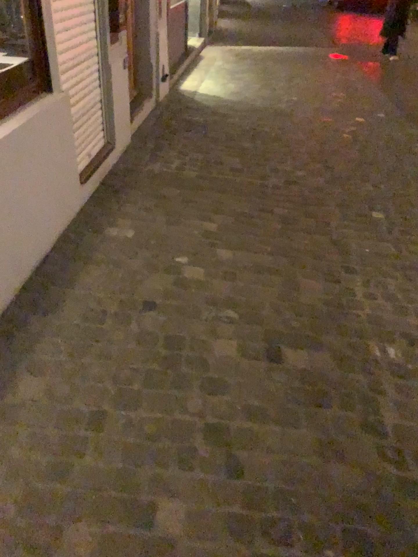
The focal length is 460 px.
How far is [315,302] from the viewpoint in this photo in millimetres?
2189

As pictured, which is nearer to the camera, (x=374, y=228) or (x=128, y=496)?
(x=128, y=496)

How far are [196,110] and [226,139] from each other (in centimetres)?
91

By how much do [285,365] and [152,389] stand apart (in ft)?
1.77

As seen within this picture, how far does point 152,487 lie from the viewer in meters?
1.33

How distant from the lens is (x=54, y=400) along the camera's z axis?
156cm

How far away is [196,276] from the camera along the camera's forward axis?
228 cm

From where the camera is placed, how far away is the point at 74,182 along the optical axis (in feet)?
8.55

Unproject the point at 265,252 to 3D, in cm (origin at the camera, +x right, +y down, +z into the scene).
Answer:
(32, -11, 255)

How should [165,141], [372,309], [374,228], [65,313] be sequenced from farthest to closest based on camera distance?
[165,141] > [374,228] > [372,309] > [65,313]

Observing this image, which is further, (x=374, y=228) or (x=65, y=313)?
(x=374, y=228)

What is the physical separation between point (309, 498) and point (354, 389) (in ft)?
1.71

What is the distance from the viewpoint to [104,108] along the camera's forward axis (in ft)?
10.3

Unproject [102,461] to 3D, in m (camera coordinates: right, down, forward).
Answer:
(-0.32, 0.57, 1.39)

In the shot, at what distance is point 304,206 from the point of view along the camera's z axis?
3111 mm

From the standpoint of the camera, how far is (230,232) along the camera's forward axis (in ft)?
8.87

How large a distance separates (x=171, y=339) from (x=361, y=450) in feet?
2.66

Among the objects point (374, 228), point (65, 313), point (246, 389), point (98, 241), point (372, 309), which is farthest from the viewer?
point (374, 228)

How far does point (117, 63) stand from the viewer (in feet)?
10.8

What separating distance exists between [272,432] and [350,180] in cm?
258

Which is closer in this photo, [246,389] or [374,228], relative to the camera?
[246,389]

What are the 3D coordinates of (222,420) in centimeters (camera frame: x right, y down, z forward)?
(5, 50, 156)

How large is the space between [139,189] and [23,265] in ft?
3.84
